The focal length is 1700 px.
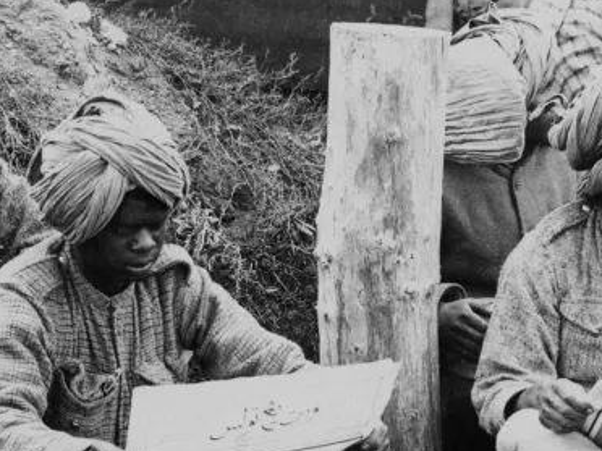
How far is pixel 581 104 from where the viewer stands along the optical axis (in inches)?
188

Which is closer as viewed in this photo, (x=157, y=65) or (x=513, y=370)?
(x=513, y=370)

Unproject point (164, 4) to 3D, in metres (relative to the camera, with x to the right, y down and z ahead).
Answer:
(-0.61, -0.99, 7.60)

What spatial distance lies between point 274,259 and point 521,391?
1.74 meters

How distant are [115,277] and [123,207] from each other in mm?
235

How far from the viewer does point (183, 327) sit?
451 cm

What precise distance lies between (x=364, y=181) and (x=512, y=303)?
567 millimetres

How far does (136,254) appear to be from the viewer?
419 cm

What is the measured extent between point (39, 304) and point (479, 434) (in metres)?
1.76

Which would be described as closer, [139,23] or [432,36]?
[432,36]

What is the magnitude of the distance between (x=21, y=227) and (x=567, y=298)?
1591 millimetres

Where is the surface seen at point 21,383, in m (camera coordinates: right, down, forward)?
(-0.67, 0.38, 4.13)

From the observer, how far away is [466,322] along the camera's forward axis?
5.20 meters

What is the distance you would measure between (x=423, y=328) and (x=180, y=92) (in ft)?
6.97

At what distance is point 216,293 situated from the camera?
4556mm

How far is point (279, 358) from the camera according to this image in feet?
14.8

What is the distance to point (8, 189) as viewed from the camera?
501 centimetres

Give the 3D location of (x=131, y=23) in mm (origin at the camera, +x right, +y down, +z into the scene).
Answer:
(-704, -843, 7129)

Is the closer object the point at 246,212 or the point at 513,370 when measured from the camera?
the point at 513,370

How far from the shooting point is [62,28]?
22.0 ft

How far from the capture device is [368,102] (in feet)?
16.2
